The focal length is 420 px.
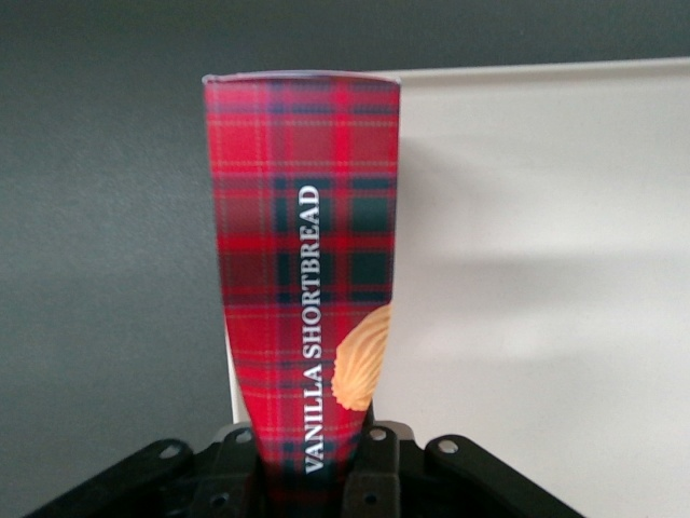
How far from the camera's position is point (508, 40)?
21.6cm

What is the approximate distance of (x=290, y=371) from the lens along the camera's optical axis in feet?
0.305

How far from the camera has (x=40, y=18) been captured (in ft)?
0.682

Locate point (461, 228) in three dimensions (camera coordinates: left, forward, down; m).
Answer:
(-0.061, 0.223, -0.019)

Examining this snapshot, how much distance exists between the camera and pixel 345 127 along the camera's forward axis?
81 mm

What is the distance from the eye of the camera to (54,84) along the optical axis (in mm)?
211

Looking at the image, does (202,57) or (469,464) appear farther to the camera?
(202,57)

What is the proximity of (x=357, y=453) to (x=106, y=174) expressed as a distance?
0.633 ft

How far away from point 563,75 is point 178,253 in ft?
0.729

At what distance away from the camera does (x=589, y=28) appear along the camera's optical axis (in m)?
0.217

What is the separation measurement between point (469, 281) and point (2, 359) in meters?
0.254

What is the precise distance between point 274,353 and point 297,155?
42 mm

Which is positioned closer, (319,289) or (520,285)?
(319,289)

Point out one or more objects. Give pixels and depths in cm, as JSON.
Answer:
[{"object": "red cookie box", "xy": [304, 270], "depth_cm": 8.8}]

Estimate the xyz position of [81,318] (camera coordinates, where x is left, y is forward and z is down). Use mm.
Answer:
(143, 223, 29)

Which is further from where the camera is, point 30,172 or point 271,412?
point 30,172

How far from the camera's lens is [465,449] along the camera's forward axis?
10.6 cm

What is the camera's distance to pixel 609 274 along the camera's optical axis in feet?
0.749
